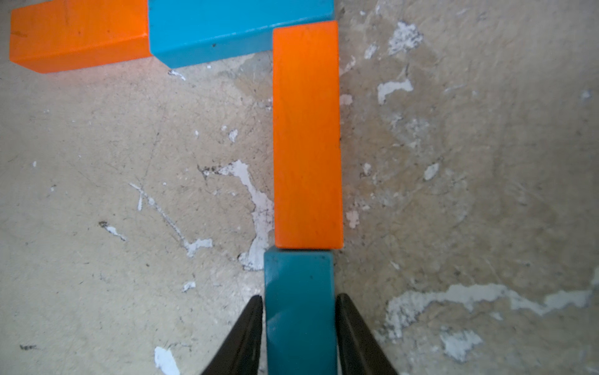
Query: How much distance separates the camera from pixel x=181, y=292?
Result: Approximately 11.1 centimetres
Query: What's the range from the camera to pixel x=343, y=125?
Result: Approximately 10.1 centimetres
Query: how far away is pixel x=182, y=189 from the camera in this shot
Result: Approximately 11.3 centimetres
Query: Looking at this photo, what's the depth of pixel x=503, y=91?
Result: Approximately 9.1 centimetres
Query: Pixel x=182, y=34: more than 4 centimetres from the lens or not? (Y/N)
Result: Y
Query: camera to pixel x=430, y=175 distance pls
Result: Approximately 9.4 centimetres
